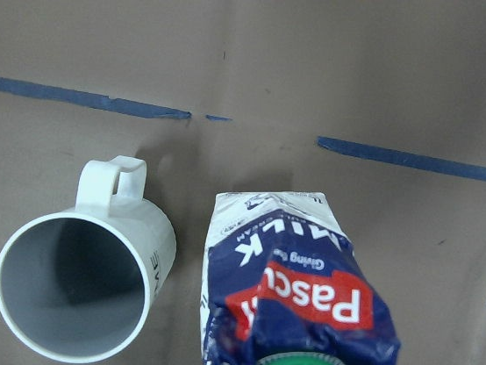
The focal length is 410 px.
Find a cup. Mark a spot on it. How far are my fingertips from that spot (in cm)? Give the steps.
Where the fingertips would meet: pixel (288, 357), depth: about 16.0 cm
Cup: pixel (82, 271), depth: about 29.8 cm
Ahead = object depth - fingertip depth = 29.8 - 16.0 = 13.8 cm
Right of the fingertips: about -14.0 cm
Down from the fingertips: about -1.3 cm
Total distance = sqrt(ahead^2 + right^2 + down^2) = sqrt(13.8^2 + (-14.0)^2 + (-1.3)^2) = 19.7 cm
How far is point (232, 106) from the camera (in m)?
0.294
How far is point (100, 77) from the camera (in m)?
0.288
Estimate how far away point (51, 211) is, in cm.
30.5
